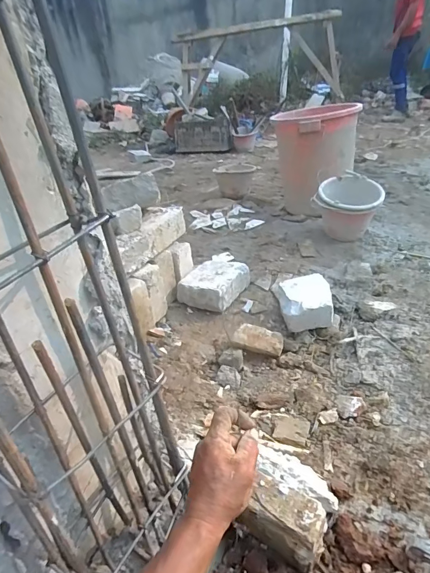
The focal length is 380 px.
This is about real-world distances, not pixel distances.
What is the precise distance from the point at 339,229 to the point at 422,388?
3.224 ft

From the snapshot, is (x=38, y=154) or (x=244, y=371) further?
(x=244, y=371)

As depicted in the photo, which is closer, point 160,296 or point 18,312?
point 18,312

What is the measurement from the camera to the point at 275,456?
2.832 feet

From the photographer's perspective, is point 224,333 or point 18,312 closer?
point 18,312

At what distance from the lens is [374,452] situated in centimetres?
91.3

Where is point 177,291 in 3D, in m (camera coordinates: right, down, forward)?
(-0.145, 0.021, 1.486)

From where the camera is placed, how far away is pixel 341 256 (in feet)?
5.691

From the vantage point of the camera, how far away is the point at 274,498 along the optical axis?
0.711m

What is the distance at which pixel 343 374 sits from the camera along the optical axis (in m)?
1.142

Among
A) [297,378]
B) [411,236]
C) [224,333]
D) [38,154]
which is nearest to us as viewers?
[38,154]

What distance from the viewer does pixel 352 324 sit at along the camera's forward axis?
1.297 meters

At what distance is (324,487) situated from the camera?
838mm

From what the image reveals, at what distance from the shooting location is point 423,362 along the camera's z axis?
3.502 ft

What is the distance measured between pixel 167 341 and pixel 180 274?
318 millimetres

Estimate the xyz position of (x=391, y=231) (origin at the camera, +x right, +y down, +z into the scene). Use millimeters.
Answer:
(931, -288, 2021)

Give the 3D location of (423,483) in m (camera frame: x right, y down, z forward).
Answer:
(0.445, 0.420, 0.817)

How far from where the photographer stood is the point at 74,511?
21.71 inches

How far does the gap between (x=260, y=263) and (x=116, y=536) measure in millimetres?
1274

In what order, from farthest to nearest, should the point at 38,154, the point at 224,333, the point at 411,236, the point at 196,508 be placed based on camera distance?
the point at 411,236 > the point at 224,333 > the point at 38,154 > the point at 196,508

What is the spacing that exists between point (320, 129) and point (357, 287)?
907 millimetres

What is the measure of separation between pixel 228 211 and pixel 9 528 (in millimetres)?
2106

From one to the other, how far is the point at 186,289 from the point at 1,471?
1.044 meters
